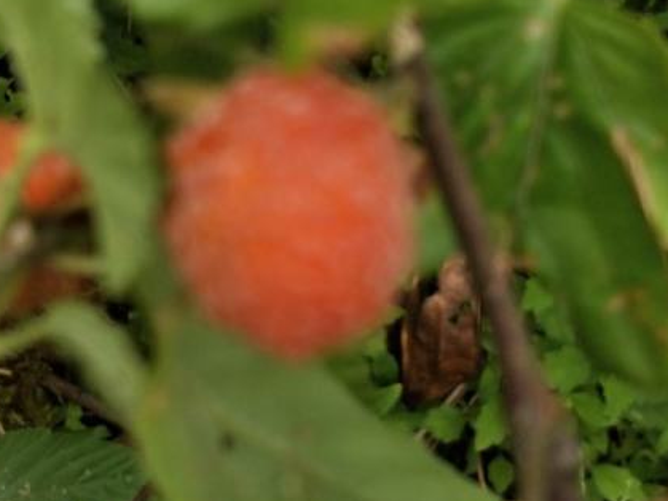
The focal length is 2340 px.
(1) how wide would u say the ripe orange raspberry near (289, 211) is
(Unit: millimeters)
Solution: 14
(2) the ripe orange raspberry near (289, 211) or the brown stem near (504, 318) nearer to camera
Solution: ripe orange raspberry
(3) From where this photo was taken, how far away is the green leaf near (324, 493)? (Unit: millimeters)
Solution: 151
